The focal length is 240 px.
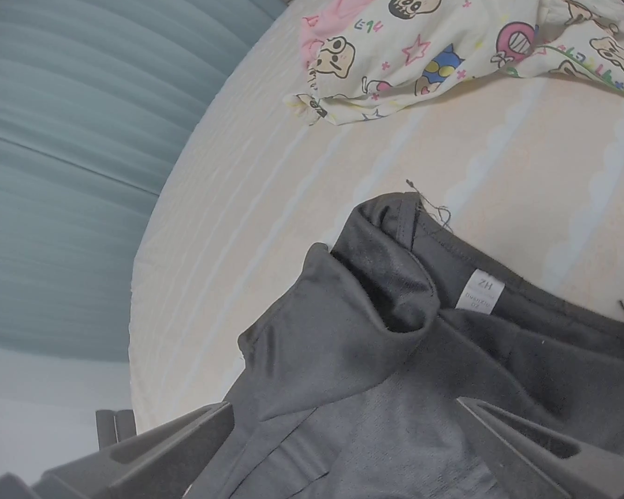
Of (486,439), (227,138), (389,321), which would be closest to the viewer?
(486,439)

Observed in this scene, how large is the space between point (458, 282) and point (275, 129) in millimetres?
354

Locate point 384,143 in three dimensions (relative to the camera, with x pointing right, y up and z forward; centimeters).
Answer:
(6.3, 9.7, 20.6)

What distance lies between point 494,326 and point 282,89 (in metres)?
0.49

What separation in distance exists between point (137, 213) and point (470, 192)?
66.47 inches

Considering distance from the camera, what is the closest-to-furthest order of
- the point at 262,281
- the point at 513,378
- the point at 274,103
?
1. the point at 513,378
2. the point at 262,281
3. the point at 274,103

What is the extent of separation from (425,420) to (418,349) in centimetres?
4.1

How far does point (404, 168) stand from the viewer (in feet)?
0.60

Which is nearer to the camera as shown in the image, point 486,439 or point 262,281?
point 486,439

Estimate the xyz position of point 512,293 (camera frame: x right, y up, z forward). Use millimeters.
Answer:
(108, -21, 103)

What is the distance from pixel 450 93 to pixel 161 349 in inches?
25.47

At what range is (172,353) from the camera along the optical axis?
0.41 meters

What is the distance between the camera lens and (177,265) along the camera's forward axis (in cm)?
50.4

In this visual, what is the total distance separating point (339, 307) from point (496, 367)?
0.341ft

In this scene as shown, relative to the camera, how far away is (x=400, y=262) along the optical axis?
5.79 inches

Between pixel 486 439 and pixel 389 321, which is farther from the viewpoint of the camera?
pixel 389 321

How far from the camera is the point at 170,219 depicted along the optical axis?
71.0 centimetres

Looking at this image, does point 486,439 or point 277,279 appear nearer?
point 486,439

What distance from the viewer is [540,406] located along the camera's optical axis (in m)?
0.07

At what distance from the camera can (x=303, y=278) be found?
20.0cm

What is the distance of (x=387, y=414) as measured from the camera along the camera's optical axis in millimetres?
117

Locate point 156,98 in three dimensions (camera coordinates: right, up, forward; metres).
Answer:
(-0.824, 0.815, 1.071)

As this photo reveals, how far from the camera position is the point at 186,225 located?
1.790ft
